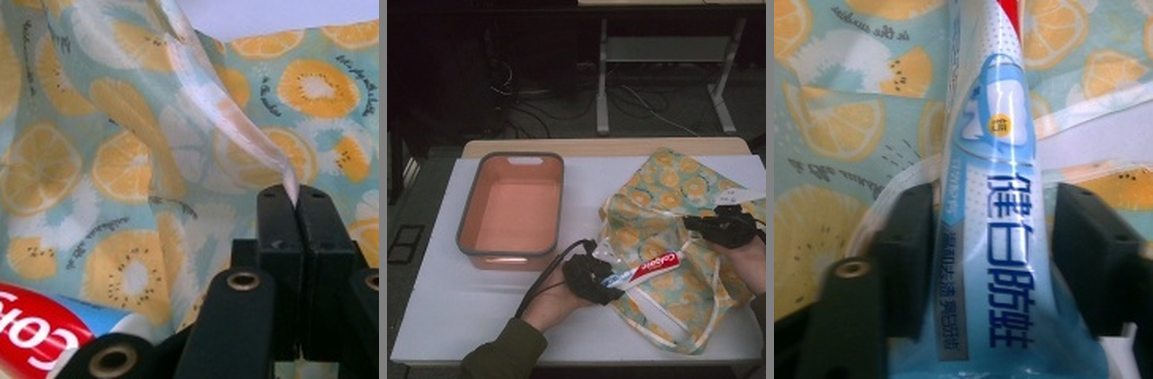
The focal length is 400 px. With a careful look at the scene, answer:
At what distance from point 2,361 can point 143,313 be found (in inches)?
1.98

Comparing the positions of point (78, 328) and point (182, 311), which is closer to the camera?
point (78, 328)

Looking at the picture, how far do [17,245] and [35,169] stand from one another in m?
0.039

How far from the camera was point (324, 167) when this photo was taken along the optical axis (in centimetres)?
19.3

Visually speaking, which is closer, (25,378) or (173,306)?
(25,378)

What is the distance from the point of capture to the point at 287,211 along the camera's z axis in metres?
0.090

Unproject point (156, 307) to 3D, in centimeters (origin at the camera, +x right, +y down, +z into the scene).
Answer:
(-1.3, 4.8, 16.6)

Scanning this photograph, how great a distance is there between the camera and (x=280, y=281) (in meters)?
0.076

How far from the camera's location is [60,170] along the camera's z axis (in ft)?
0.706

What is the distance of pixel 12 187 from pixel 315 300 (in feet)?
0.565

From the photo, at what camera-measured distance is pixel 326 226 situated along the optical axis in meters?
0.081

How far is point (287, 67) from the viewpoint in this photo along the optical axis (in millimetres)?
236

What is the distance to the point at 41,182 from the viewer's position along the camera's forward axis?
0.699ft

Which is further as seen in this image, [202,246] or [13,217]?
[13,217]

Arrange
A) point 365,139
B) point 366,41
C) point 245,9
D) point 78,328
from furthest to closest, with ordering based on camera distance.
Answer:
point 245,9 > point 366,41 > point 365,139 > point 78,328

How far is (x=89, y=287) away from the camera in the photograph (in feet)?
0.582

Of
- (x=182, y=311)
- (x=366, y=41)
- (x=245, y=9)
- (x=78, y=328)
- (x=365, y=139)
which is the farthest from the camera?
(x=245, y=9)

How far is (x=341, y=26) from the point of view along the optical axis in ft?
0.808

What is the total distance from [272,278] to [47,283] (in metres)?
0.137

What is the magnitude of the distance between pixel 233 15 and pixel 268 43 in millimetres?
53

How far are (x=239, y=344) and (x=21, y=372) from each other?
100mm

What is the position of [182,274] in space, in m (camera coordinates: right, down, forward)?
(-0.002, 0.035, 0.166)

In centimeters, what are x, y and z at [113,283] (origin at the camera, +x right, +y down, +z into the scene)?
(-3.1, 4.0, 17.7)
